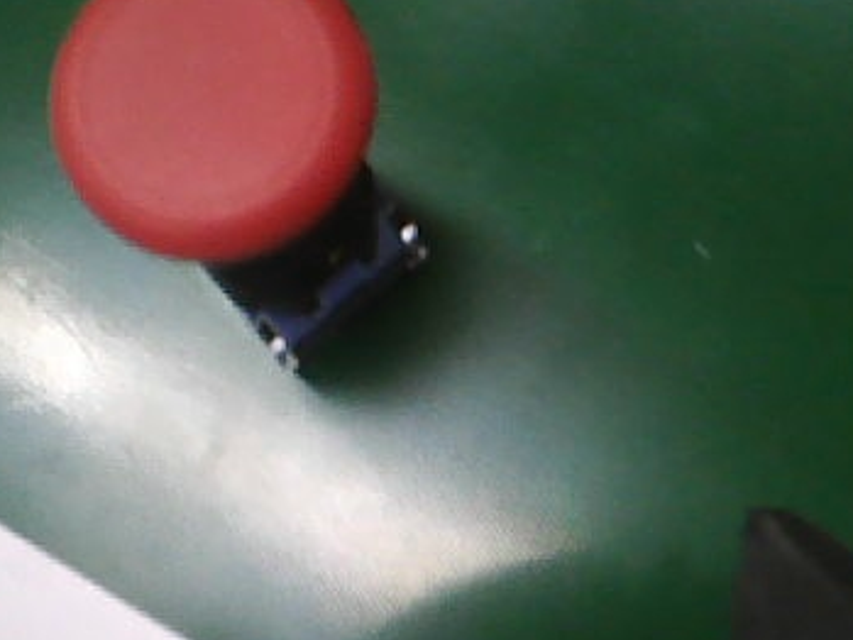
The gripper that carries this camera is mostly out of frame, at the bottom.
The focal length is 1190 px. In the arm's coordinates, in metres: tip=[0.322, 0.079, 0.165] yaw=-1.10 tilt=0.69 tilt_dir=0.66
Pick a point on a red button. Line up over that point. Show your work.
Red button: pixel (211, 79)
Spot straight below the gripper: (433, 638)
Offset right in the picture ≈ -0.013 m
Offset up in the picture ≈ 0.058 m
Picture right, in the arm's axes = (cos(yaw), sin(yaw)) = (cos(-1.10), sin(-1.10)) = (0.454, -0.891)
Picture up, in the arm's axes = (-sin(yaw), cos(yaw)) = (0.891, 0.454)
Move = offset right × picture right + offset up × picture up = -0.013 × (0.454, -0.891) + 0.058 × (0.891, 0.454) = (0.046, 0.038) m
Target = tip + move = (0.322, 0.079) + (0.046, 0.038) = (0.368, 0.117) m
Length of the move = √(0.046² + 0.038²) = 0.060 m
Already lined up (within 0.02 m)? 0.060 ≥ 0.02, so no
